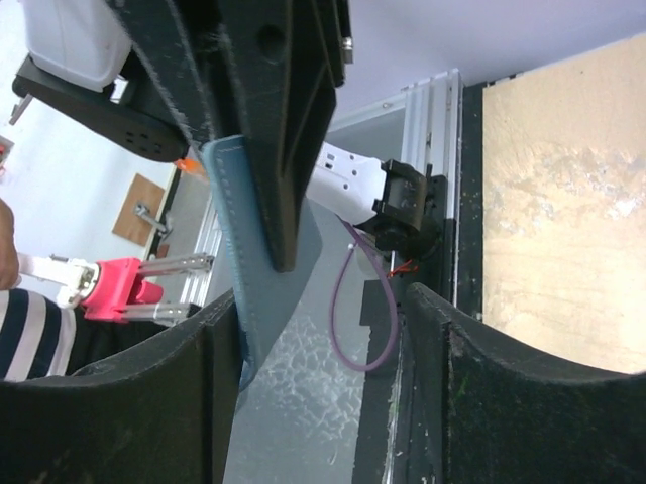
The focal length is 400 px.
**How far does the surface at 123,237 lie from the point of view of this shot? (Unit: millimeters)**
That's 2519mm.

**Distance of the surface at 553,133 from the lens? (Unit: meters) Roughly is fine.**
Around 0.50m.

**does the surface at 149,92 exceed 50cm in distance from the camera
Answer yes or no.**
No.

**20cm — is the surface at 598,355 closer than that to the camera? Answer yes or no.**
No.

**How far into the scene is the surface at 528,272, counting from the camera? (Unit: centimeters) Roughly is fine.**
It's 45cm away.

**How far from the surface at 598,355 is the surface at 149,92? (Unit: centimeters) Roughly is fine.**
I get 48cm.

